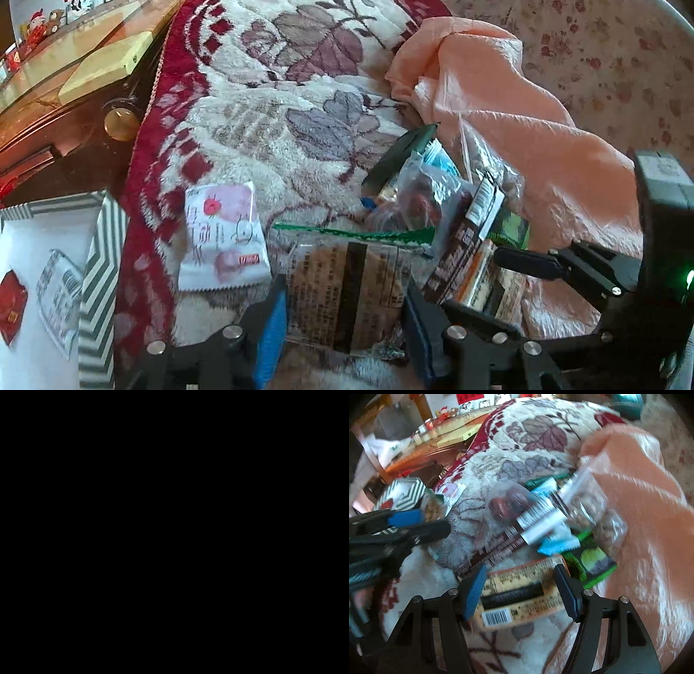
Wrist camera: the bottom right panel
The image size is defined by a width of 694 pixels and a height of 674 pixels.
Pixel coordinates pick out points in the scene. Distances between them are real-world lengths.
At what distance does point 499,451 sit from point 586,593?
328 millimetres

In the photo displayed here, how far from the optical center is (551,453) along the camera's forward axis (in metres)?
0.28

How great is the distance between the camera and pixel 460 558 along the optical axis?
0.484ft

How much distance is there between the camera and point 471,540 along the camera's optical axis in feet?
0.54

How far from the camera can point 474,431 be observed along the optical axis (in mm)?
407

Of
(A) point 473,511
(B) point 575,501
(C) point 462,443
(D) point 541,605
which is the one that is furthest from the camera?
(C) point 462,443

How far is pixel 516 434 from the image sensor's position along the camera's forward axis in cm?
29.8

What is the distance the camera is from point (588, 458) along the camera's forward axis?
0.663 ft

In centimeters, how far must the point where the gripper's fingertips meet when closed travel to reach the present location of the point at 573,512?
8.2

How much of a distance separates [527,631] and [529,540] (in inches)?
4.01

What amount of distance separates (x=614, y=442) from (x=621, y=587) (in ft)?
0.84

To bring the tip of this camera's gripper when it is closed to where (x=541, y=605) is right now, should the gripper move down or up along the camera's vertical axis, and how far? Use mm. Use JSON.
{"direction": "down", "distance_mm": 31}

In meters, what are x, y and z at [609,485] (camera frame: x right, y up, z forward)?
(0.124, 0.069, 0.145)

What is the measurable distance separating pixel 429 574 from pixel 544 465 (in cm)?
28.3

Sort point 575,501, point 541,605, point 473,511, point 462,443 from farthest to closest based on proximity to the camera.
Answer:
point 462,443
point 473,511
point 575,501
point 541,605

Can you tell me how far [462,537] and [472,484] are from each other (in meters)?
0.11

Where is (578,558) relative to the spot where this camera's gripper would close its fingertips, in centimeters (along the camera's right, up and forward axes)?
(6.1, 1.1, 0.0)

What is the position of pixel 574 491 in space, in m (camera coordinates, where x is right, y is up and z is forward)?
(0.063, 0.051, 0.141)

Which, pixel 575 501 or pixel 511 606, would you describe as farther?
pixel 575 501

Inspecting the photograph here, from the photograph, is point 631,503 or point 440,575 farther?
point 440,575

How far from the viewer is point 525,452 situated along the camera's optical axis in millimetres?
256

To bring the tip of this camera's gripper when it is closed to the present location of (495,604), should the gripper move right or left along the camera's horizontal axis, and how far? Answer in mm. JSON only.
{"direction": "left", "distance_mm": 24}

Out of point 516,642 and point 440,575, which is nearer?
point 516,642

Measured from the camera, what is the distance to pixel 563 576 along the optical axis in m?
0.09

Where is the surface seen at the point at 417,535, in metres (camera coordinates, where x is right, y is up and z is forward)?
(-0.080, -0.001, 0.081)

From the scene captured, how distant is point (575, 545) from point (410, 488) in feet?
1.00

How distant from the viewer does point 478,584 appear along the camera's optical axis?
3.70 inches
